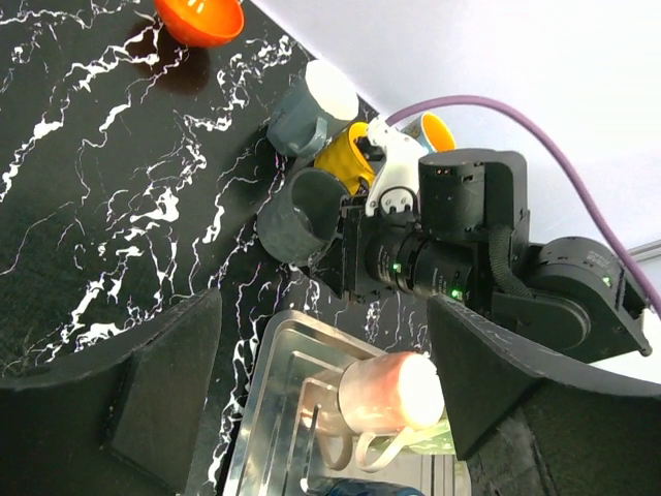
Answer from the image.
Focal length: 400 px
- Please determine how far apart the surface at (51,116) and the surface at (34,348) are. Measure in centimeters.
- About 21.6 centimeters.
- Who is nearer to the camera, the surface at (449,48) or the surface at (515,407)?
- The surface at (515,407).
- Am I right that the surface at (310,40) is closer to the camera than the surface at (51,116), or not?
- No.
